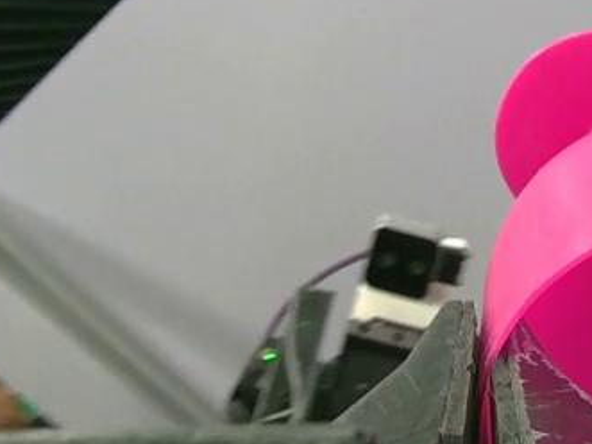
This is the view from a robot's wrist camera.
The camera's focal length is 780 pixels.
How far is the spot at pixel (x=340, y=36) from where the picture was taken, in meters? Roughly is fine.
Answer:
Maybe 0.75 m.
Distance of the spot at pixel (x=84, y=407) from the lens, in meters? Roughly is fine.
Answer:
About 1.05 m from the camera.
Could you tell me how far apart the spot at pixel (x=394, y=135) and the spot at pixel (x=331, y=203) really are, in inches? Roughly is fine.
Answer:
Roughly 4 in.
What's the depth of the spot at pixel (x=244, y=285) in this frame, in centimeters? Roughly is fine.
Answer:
Roughly 83 cm.
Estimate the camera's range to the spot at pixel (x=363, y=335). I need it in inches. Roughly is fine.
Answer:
I'd say 17 in.
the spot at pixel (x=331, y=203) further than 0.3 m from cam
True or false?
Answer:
True.
